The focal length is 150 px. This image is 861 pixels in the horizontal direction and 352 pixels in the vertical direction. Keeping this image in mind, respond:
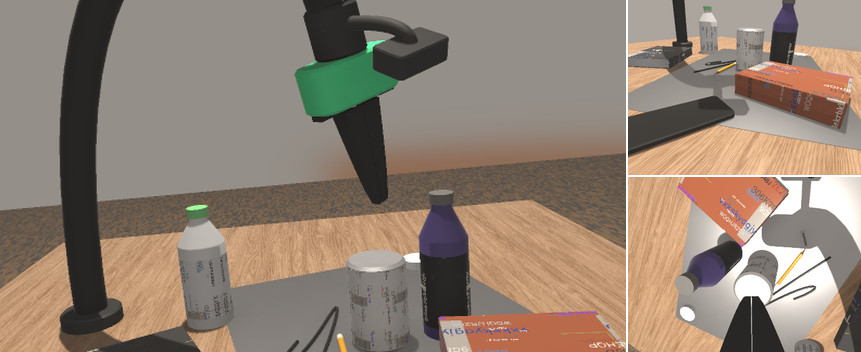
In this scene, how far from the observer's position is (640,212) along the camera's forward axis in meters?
0.410

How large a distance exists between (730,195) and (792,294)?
0.264 metres

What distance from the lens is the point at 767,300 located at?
26.3 centimetres

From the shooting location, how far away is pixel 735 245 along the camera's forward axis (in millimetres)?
344

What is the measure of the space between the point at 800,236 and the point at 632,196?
0.434 meters

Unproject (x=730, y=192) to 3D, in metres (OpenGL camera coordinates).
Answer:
(-0.026, 0.137, -0.289)

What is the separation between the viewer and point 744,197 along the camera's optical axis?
284 millimetres

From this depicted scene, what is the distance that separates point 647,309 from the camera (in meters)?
0.537

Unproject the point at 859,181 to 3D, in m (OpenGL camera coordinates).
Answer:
(0.204, 0.146, -0.260)

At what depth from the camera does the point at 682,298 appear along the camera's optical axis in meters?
0.472

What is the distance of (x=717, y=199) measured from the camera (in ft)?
0.982

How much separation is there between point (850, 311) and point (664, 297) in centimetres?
53.0

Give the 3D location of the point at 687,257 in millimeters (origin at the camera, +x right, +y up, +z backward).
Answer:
(-156, 20, -414)

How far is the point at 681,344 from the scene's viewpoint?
1.811ft

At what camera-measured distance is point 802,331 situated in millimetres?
391
